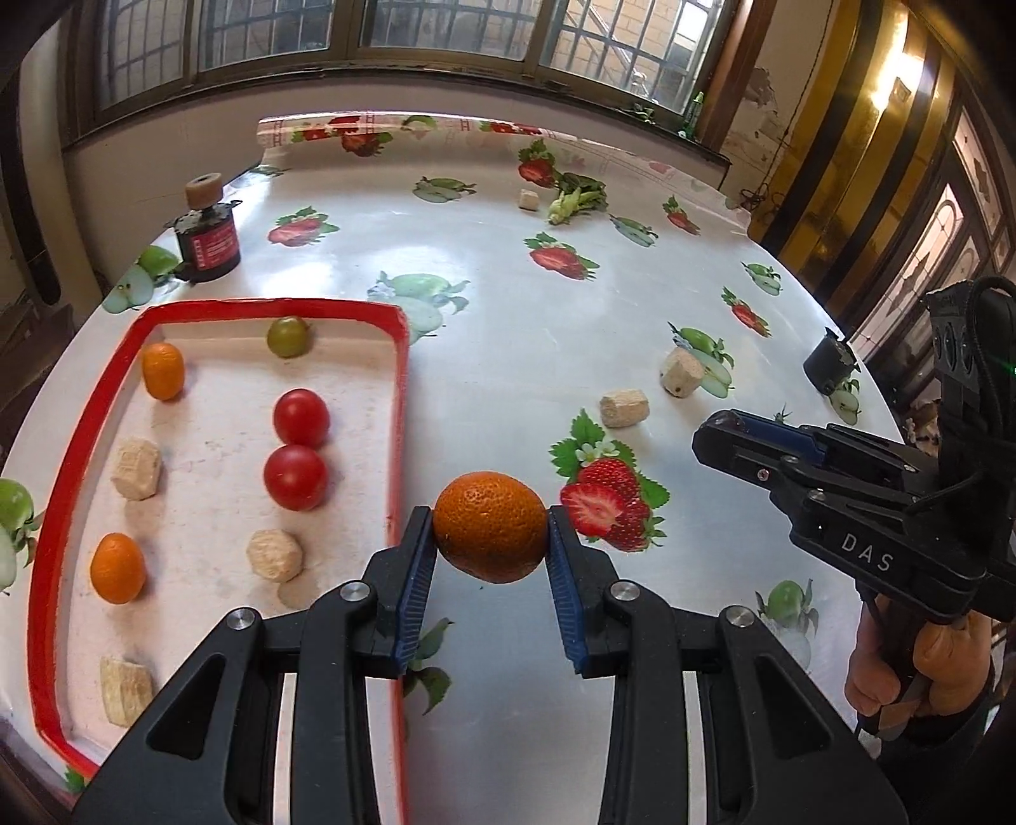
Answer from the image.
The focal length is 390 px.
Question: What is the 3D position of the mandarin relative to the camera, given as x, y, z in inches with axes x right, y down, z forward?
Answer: (0.0, 1.2, 4.1)

